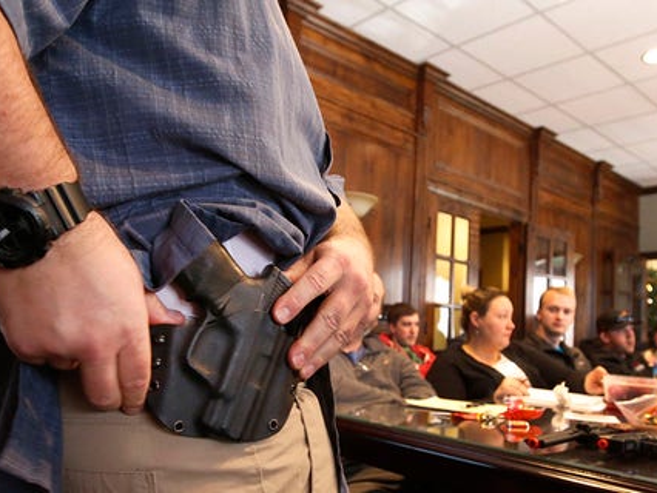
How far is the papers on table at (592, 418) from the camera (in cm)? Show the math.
Edge pixels: (564, 415), (620, 420)
Actual size: about 15.7 cm
Apparent size = sqrt((620 - 564)^2 + (420 - 415)^2) = 56 px
Focal length: about 600 px
Distance from the camera = focal length * actual size / apparent size = 600 * 15.7 / 56 = 168.2 cm
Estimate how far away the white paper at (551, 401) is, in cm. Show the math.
Edge pixels: (525, 397), (605, 407)
Actual size: about 27.2 cm
Apparent size = sqrt((605 - 525)^2 + (407 - 397)^2) = 81 px
Distance from the camera = focal length * actual size / apparent size = 600 * 27.2 / 81 = 201.5 cm
